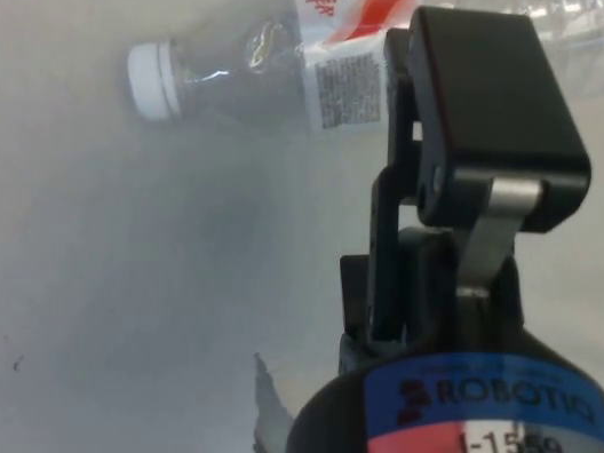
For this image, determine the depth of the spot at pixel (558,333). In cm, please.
I'd say 48.6 centimeters.
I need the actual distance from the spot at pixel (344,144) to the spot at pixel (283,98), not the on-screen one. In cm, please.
That's roughly 9.1 centimeters.
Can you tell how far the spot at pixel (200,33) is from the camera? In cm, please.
About 32.4 centimeters.
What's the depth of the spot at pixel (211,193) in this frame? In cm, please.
Its depth is about 38.1 centimeters.
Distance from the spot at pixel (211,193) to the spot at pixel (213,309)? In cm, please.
The distance is about 9.0 centimeters.
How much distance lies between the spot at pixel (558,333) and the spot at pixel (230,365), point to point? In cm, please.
My estimate is 23.0 centimeters.
